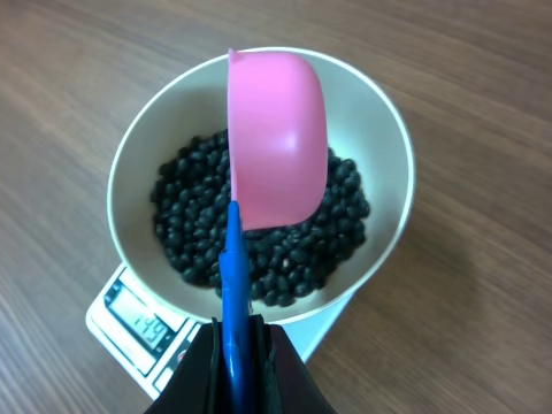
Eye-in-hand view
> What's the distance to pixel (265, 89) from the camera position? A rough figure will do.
About 13 cm.
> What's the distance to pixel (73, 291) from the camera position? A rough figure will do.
About 30 cm.
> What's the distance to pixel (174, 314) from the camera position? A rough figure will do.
About 26 cm.
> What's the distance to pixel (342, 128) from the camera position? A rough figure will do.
About 25 cm.
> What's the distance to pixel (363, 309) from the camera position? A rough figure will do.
About 26 cm.
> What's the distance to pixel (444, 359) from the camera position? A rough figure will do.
About 25 cm.
